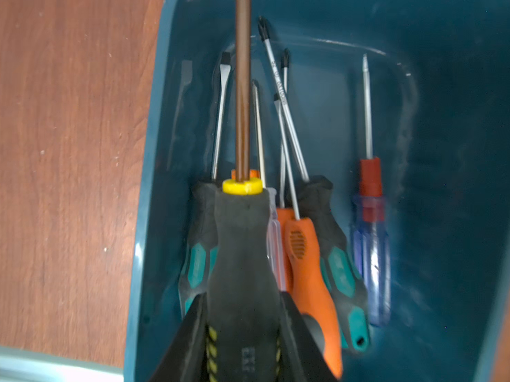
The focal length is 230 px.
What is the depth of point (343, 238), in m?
0.141
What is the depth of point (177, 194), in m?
0.132
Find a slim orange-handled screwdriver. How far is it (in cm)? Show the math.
Location: (310, 295)
Opposite edges: (283, 242), (315, 234)
Size in the image = √((315 - 283)² + (242 - 234)²) = 33 px
Real size ≈ 1.9 cm
Distance = focal length · real size / size in the image = 230 · 1.9 / 33 = 13.2 cm
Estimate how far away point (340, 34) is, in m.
0.155
